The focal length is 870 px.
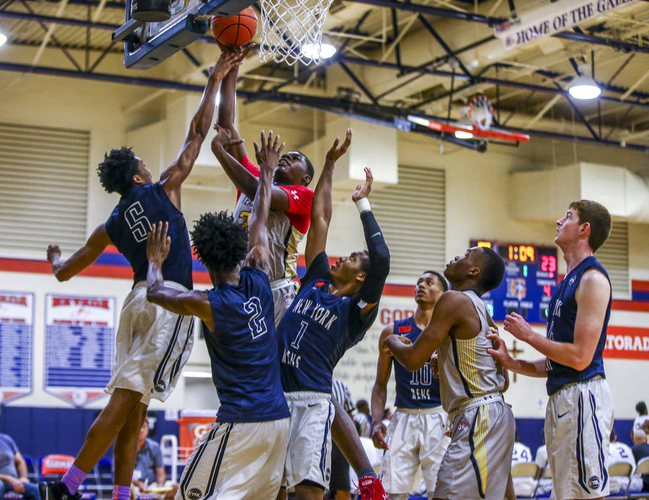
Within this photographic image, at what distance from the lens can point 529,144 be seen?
20.3m

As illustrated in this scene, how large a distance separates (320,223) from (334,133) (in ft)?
37.0

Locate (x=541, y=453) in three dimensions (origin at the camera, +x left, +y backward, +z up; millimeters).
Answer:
(-3304, -13180, -3102)

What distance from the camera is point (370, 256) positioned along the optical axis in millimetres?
4984

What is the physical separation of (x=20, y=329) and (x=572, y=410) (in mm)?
11841

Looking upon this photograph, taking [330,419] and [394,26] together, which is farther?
[394,26]

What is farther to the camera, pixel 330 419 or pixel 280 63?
pixel 280 63

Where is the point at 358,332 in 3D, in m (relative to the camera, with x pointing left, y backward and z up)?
(-0.21, -5.33, -0.51)

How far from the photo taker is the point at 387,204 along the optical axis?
60.1 feet

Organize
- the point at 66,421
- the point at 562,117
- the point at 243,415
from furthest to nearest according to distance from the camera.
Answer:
the point at 562,117
the point at 66,421
the point at 243,415

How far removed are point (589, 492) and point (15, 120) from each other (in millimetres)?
13396

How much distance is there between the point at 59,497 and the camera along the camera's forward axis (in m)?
5.11

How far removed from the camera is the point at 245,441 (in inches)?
179

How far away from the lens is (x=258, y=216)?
5234 mm

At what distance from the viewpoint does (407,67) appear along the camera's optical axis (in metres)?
15.1

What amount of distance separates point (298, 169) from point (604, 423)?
8.82 ft

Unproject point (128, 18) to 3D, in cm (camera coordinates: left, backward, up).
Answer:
(140, -618, 165)

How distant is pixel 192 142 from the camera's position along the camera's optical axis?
5.84 metres

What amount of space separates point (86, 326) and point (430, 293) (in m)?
9.37

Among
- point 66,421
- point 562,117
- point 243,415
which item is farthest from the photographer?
point 562,117

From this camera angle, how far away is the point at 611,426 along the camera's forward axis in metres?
5.21

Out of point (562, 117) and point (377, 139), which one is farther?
point (562, 117)

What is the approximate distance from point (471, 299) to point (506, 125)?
14.5 metres
